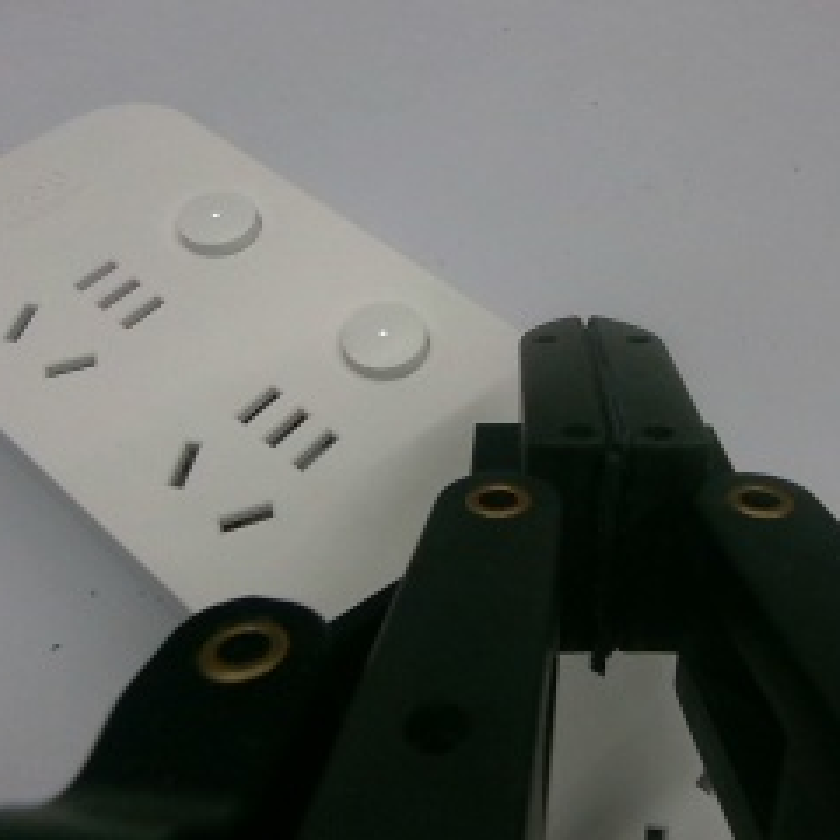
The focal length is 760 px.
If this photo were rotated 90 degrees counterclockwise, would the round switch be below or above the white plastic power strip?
above

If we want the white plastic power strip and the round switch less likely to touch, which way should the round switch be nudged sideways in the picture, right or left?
right

